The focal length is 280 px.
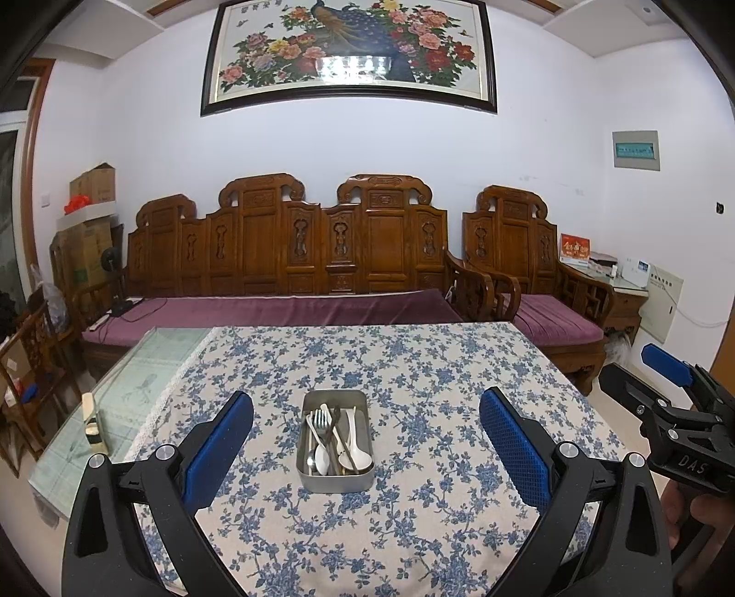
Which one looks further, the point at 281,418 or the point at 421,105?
the point at 421,105

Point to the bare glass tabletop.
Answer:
(132, 381)

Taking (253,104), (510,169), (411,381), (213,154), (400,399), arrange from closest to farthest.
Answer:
1. (400,399)
2. (411,381)
3. (253,104)
4. (213,154)
5. (510,169)

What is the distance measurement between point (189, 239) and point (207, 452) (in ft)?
5.856

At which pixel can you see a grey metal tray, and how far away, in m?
(335,479), 0.365 m

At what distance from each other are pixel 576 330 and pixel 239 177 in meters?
1.969

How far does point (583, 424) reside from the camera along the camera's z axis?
0.470m

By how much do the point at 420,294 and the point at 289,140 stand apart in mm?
1143

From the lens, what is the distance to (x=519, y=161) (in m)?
1.402

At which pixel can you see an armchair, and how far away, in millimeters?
[551, 316], 1204 millimeters

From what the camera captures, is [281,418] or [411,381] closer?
[281,418]

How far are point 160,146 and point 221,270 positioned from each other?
1023 mm

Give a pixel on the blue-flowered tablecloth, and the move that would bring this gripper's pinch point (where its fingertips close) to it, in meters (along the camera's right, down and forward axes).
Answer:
(413, 367), offset (0.121, 0.107, 0.587)

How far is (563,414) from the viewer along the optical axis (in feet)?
1.671

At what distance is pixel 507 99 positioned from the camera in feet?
4.063

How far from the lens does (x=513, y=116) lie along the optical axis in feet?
4.217

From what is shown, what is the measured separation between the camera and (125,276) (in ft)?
4.675

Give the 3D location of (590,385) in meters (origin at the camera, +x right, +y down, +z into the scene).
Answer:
(1.263, 0.415, 1.184)

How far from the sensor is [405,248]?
4.984ft

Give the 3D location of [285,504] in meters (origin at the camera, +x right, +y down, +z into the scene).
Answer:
(-0.128, 0.301, 0.355)

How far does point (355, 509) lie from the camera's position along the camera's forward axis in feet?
1.173
